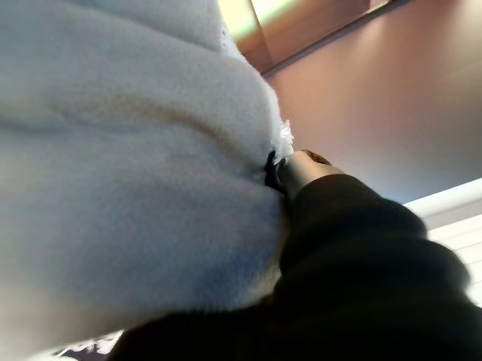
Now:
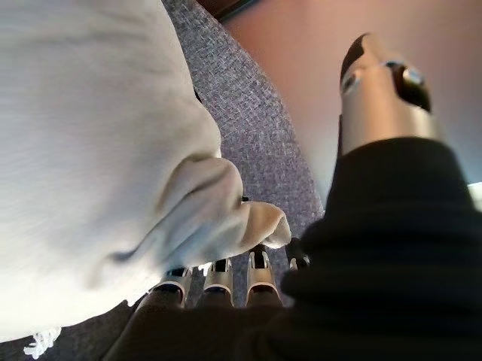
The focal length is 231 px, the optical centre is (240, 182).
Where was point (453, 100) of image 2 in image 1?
[379, 162]
